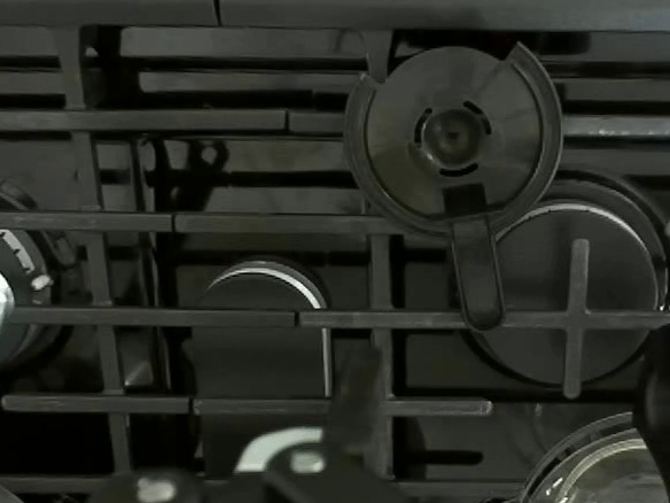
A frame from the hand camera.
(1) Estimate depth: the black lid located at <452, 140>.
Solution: 39.8 centimeters
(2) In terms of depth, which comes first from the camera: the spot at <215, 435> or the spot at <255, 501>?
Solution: the spot at <255, 501>
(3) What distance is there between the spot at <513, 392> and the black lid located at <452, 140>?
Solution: 16.0 centimeters
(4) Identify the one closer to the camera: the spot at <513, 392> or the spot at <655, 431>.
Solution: the spot at <655, 431>
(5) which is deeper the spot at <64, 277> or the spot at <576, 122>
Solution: the spot at <64, 277>
